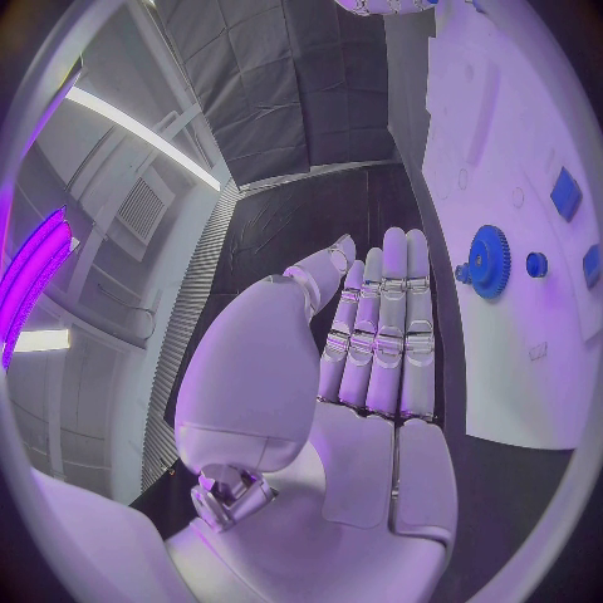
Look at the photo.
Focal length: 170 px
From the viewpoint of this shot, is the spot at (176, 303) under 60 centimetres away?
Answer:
no
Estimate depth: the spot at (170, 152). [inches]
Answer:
Looks like 37.4 inches.
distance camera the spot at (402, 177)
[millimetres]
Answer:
The camera is 814 millimetres from the spot at (402, 177).
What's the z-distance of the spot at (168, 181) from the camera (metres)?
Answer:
That's 1.556 metres.
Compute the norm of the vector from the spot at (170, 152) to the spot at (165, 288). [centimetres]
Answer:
Just about 96.4 centimetres.
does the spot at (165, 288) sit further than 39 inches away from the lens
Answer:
yes
